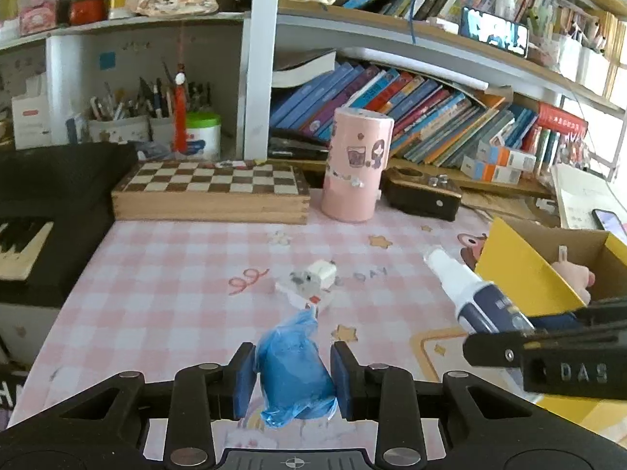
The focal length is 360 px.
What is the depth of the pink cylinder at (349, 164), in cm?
53.1
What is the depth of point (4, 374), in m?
0.633
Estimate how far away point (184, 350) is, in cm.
31.0
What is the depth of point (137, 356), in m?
0.295
